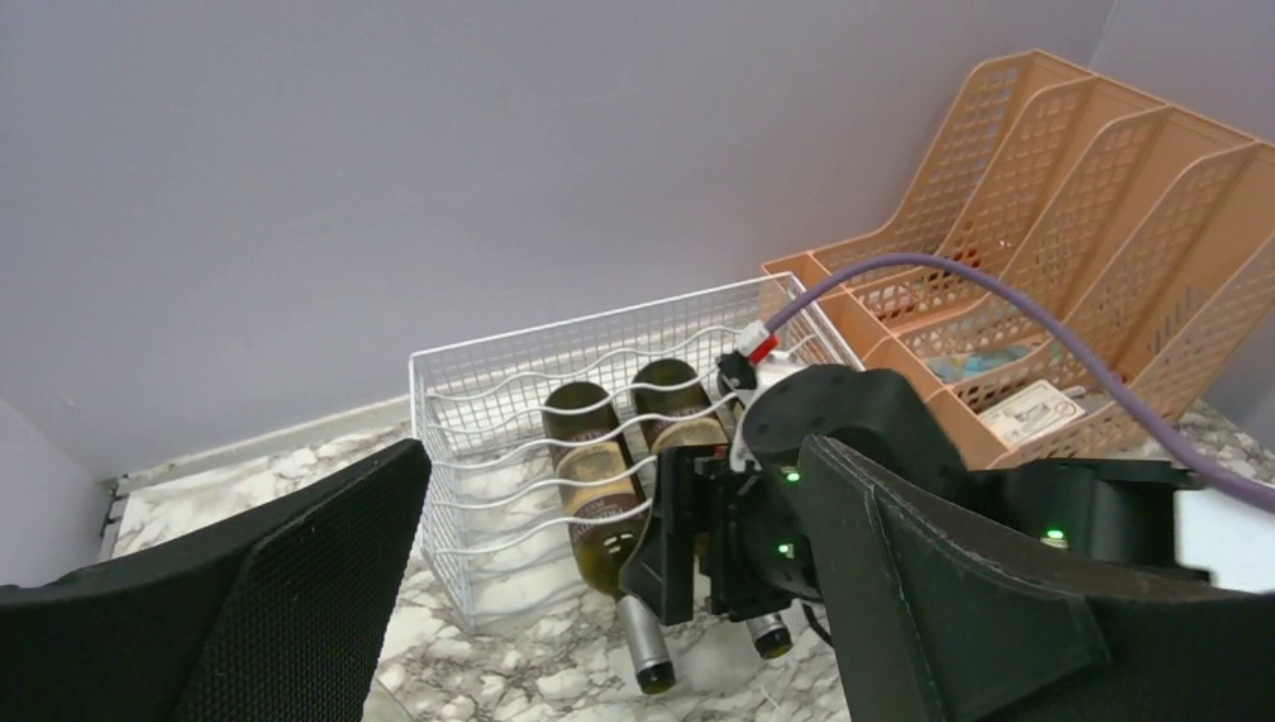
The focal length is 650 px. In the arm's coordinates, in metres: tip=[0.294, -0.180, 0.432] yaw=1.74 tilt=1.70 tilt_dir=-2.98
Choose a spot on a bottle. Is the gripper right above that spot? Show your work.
Bottle: at (596, 462)
Going straight down, the gripper lands: below the picture
Error right in the picture ≈ -0.041 m
Error up in the picture ≈ 0.268 m
Picture right, in the arm's axes = (cos(yaw), sin(yaw)) = (cos(1.74), sin(1.74)) = (-0.168, 0.986)
Picture up, in the arm's axes = (-sin(yaw), cos(yaw)) = (-0.986, -0.168)
Move = error right × picture right + error up × picture up = -0.041 × (-0.168, 0.986) + 0.268 × (-0.986, -0.168) = (-0.257, -0.085) m
Goal = tip + move = (0.294, -0.180) + (-0.257, -0.085) = (0.037, -0.265) m
Distance to move = √((-0.257)² + (-0.085)²) = 0.271 m
Lined up (within 0.02 m)? 0.271 ≥ 0.02, so no
